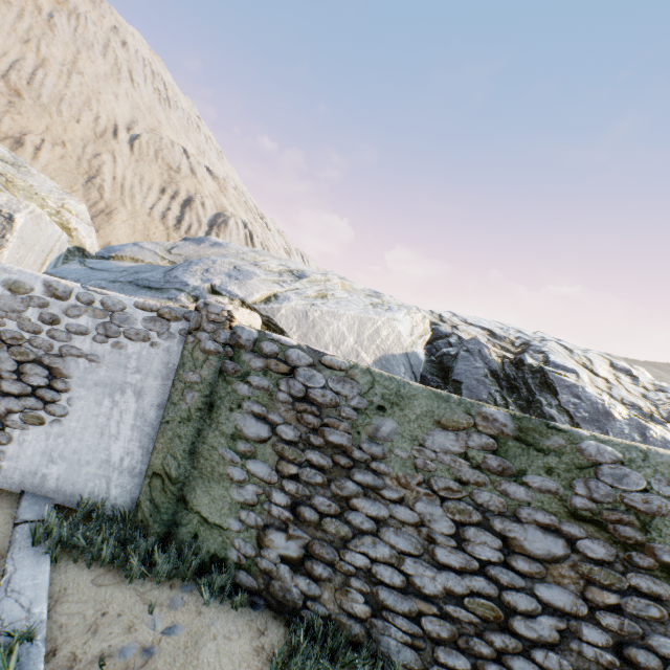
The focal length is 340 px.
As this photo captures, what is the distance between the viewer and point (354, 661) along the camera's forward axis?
3354 mm

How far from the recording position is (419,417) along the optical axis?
12.0 feet

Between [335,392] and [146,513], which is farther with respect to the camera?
[146,513]

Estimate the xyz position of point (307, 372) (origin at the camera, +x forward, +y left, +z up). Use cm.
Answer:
(404, 33, -45)

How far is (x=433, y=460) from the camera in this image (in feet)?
11.7

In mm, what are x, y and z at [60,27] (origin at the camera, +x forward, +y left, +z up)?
(40625, 33325, 37261)

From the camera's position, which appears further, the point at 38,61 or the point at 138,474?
the point at 38,61

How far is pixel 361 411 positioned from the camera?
151 inches

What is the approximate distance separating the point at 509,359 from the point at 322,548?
5199 mm

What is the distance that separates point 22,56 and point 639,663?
53881 mm

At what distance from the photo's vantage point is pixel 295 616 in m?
3.76

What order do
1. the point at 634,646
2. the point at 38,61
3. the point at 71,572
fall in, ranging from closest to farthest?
the point at 634,646, the point at 71,572, the point at 38,61

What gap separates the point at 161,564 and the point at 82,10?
7228 cm

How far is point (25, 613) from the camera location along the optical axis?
117 inches

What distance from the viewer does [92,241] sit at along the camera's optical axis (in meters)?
11.6

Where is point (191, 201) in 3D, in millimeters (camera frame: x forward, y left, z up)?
(34250, 14717, 13646)

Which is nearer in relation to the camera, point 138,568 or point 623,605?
point 623,605

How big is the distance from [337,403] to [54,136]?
39.5m

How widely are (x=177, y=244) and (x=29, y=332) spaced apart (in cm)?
722

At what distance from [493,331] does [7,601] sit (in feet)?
46.6

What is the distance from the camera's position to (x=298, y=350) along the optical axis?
4.10 metres

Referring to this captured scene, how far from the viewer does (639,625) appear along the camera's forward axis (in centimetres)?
299

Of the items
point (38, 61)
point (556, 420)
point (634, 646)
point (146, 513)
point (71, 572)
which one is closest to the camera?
point (634, 646)
